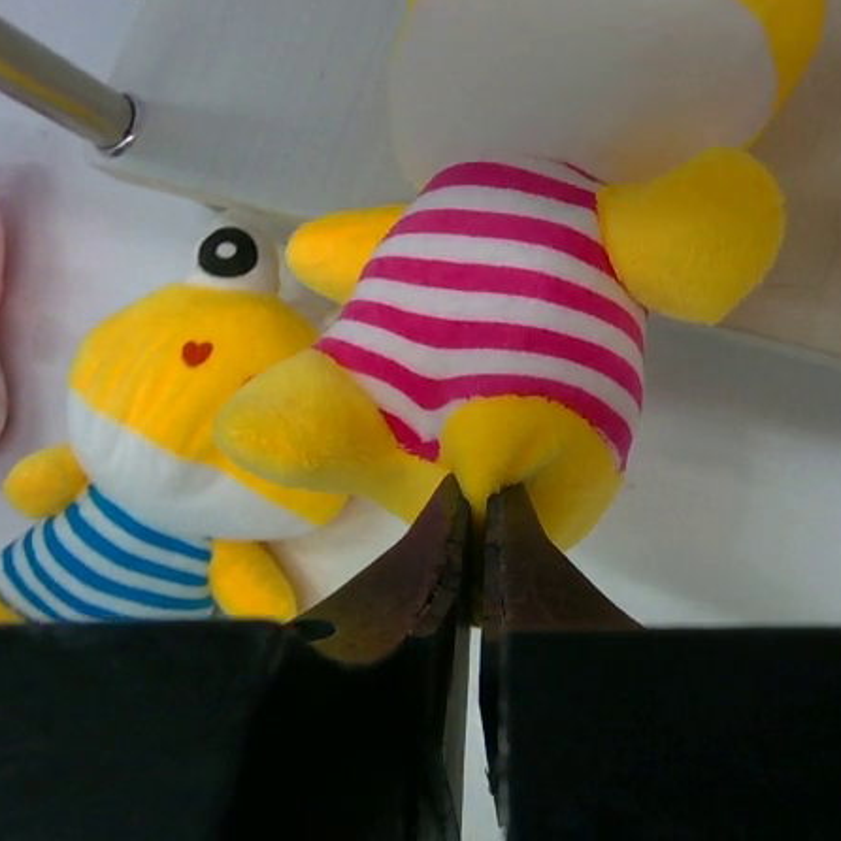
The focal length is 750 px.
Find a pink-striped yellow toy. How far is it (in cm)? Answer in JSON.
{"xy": [589, 82], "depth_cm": 16.5}
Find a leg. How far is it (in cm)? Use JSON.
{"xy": [500, 444], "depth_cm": 13.9}
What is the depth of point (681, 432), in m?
0.28
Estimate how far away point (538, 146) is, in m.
0.17
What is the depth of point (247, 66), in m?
0.30
